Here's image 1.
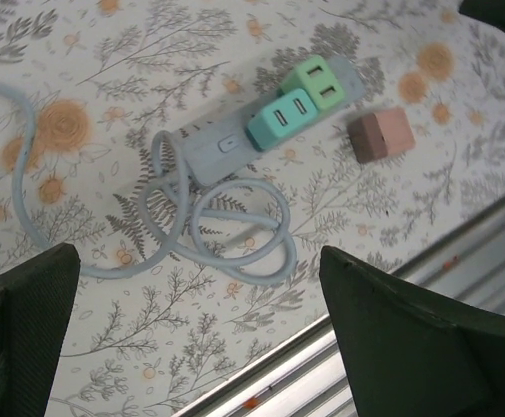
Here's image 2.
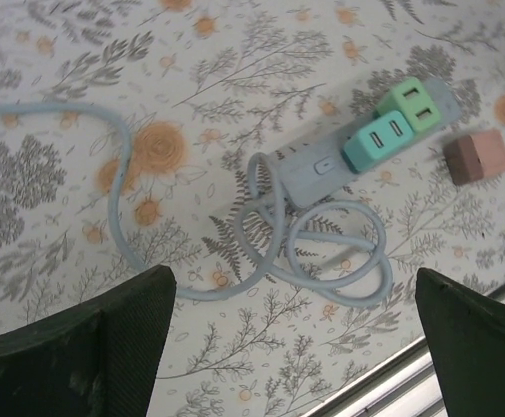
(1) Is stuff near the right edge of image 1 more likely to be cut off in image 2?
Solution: Yes.
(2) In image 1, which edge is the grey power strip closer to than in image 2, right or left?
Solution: Left.
